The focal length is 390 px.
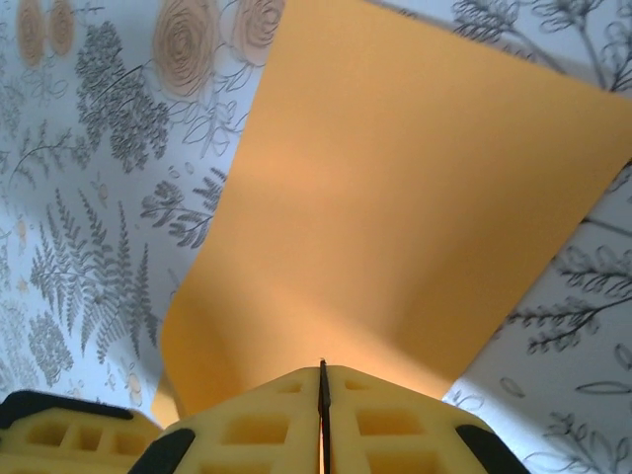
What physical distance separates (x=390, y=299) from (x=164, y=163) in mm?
111

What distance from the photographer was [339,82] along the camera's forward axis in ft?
0.354

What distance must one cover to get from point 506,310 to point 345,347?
4.8 cm

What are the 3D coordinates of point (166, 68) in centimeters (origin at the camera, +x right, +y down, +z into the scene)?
(-6.1, -6.7, 15.2)

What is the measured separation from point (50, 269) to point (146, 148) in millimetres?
140

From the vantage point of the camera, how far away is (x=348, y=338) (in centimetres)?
11.6

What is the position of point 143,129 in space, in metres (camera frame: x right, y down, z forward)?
(-0.076, -0.046, 0.167)

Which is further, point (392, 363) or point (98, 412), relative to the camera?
point (98, 412)

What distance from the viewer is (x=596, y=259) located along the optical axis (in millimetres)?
78

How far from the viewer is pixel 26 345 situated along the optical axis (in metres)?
0.294

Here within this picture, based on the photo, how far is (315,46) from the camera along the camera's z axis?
11.1 cm

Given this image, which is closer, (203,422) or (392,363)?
(203,422)

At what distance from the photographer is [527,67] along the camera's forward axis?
0.081 m

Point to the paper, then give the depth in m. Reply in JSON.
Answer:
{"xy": [395, 197], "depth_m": 0.102}

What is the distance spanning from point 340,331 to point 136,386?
0.454 ft

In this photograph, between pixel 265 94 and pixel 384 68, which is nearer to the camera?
pixel 384 68

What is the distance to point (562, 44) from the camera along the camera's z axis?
0.077 metres

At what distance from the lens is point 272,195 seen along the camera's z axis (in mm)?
127
